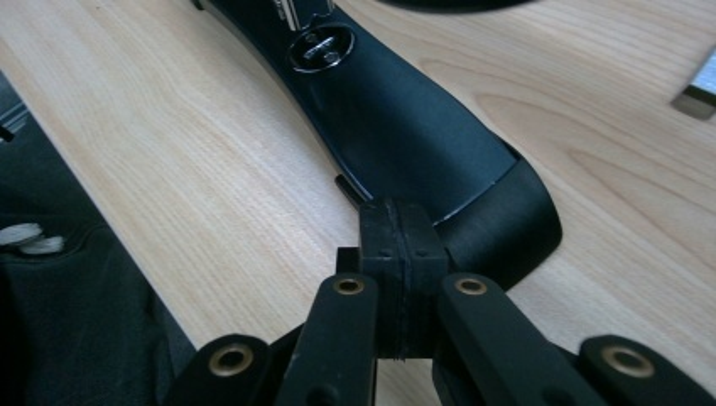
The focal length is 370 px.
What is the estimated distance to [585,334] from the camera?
0.103 meters

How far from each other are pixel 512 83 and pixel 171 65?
0.154 meters

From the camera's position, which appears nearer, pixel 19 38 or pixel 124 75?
pixel 124 75

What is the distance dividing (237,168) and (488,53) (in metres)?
0.113

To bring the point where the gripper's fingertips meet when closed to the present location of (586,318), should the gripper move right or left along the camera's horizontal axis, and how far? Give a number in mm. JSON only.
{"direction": "right", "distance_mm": 57}

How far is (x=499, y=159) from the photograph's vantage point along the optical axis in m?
0.115

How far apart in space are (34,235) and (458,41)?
0.280 m

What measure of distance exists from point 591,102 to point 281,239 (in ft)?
0.407

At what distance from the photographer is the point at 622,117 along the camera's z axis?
0.428 feet

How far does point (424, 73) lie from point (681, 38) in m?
0.099

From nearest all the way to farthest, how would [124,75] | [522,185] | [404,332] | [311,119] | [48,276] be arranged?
[404,332], [522,185], [311,119], [124,75], [48,276]

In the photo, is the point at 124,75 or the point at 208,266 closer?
the point at 208,266

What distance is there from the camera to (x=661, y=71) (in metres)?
0.137

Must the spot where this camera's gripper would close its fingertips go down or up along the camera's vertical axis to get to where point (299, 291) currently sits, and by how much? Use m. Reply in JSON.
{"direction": "down", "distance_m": 0.022}

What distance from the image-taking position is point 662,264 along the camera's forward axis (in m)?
0.108

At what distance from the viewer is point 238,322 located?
0.117 metres

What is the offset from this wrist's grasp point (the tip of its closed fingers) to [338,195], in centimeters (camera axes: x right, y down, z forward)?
(-1.6, -0.9, 2.0)

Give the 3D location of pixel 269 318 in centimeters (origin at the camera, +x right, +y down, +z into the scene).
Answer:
(-2.8, 3.7, 11.6)

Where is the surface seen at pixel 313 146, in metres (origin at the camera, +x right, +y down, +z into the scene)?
(-0.017, -0.022, 0.143)

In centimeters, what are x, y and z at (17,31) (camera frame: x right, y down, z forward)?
(-18.7, -9.4, 20.2)

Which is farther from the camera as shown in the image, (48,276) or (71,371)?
(48,276)

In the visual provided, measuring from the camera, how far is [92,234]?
0.815ft

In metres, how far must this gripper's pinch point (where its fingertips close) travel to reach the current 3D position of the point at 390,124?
0.036

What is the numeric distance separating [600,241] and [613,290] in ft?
0.050

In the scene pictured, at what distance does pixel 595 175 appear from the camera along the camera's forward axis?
0.403ft

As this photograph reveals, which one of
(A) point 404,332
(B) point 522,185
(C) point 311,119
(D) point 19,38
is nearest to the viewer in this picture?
(A) point 404,332

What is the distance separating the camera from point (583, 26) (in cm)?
15.1
